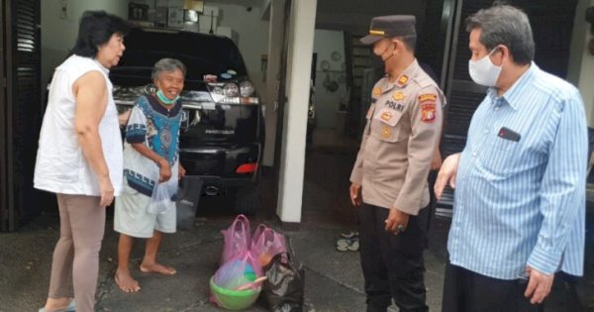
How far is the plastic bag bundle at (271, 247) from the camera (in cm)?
336.9
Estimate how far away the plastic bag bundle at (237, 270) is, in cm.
312.9
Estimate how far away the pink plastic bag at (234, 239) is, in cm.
341.4
